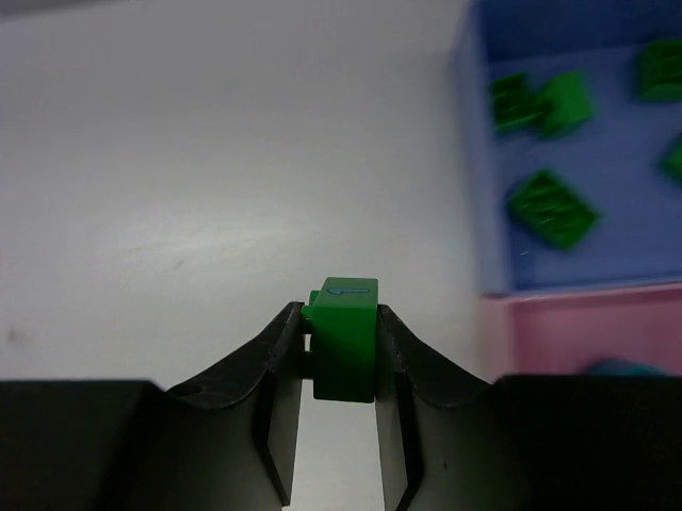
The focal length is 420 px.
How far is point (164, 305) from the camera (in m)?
0.305
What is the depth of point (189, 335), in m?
0.302
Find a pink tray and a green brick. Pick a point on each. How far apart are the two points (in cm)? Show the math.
Pink tray: pixel (546, 334), depth ≈ 27.5 cm
Green brick: pixel (544, 202), depth ≈ 26.5 cm
Difference in the image plane ≈ 8.6 cm
Depth difference = 27.5 - 26.5 = 1.0 cm
Straight-line distance = √(difference in the image plane² + depth difference²) = √(8.6² + 1.0²) = 8.7 cm
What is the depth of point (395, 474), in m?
0.076
